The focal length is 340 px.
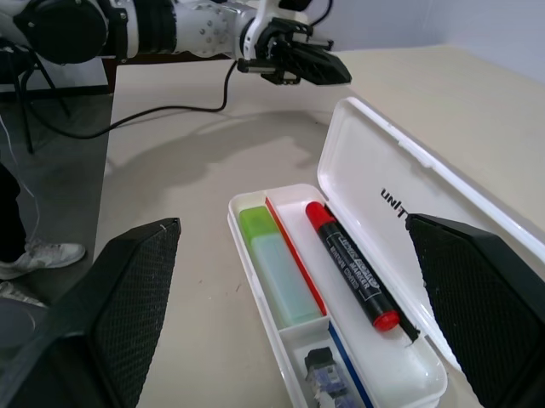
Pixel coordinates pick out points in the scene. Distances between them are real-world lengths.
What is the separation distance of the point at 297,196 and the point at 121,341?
10.90 inches

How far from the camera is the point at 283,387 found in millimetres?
200

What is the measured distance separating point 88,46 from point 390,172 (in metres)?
0.275

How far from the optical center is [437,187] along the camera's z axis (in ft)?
0.662

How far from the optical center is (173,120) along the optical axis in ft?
1.517

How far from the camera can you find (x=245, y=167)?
15.03 inches

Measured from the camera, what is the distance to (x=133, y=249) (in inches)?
2.81

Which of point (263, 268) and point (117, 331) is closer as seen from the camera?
point (117, 331)

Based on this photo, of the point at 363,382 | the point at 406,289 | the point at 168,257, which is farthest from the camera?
the point at 406,289

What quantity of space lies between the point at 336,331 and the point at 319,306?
0.069ft

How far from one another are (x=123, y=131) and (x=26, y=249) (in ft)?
3.026

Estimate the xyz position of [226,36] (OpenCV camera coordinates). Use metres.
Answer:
(-0.045, -0.179, 0.359)

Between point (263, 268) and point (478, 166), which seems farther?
point (478, 166)

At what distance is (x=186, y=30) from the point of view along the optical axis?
1.107ft

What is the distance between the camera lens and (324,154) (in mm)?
313

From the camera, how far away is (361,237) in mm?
278

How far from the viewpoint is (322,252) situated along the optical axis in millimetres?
284

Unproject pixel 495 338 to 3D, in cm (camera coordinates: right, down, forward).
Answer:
(4.4, 2.6, 6.4)

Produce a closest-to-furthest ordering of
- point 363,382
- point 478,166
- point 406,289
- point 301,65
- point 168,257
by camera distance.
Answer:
point 168,257 → point 363,382 → point 406,289 → point 301,65 → point 478,166

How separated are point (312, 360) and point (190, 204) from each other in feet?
0.628

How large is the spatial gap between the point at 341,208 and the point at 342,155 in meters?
0.048

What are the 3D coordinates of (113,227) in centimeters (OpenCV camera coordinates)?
(-14.0, 2.2, 30.0)
